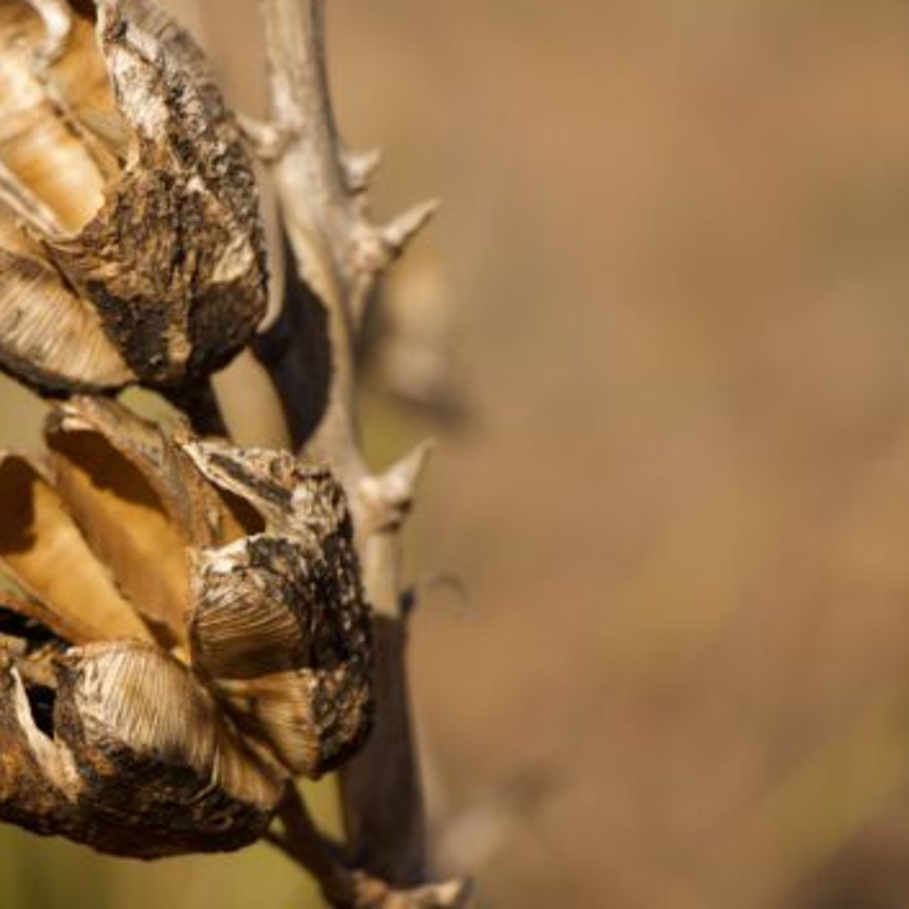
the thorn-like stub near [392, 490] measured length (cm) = 1.2
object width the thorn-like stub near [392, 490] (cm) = 0.5
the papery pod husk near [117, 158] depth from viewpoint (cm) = 25.8
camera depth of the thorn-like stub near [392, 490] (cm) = 28.1
